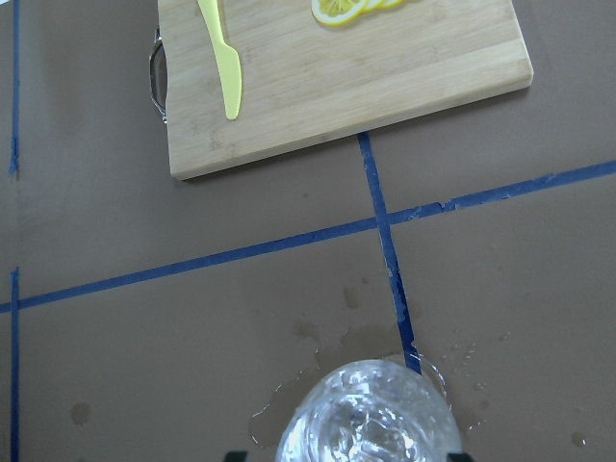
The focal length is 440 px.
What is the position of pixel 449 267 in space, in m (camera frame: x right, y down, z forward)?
(0.113, 0.030, 0.358)

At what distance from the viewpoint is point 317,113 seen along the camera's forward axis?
400 millimetres

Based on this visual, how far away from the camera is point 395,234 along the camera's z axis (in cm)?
37.6

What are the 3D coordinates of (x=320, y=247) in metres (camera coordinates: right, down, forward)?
(0.010, 0.016, 0.392)

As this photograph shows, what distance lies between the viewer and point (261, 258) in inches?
15.99

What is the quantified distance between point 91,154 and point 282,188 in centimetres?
23.0

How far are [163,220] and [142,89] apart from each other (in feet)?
0.507

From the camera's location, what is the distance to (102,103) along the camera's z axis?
0.497m

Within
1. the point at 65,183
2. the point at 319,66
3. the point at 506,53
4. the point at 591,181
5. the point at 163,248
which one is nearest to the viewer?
the point at 591,181

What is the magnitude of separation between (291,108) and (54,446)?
0.396m

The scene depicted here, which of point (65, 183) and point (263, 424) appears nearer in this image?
point (263, 424)

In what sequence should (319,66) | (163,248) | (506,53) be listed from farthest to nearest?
(163,248) > (319,66) > (506,53)

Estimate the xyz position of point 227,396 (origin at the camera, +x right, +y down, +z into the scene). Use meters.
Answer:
(-0.071, 0.146, 0.390)

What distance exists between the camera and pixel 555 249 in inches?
13.31

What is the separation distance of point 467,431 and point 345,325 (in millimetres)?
120

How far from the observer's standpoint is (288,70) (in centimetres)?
41.7

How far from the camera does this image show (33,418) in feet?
1.452

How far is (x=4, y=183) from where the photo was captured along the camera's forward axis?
51.7 cm

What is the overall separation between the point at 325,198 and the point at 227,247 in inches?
4.08

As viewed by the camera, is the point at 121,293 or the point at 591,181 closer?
the point at 591,181

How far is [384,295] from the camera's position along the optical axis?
1.207 feet

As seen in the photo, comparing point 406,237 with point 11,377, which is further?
point 11,377

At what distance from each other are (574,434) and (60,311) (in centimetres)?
47.1
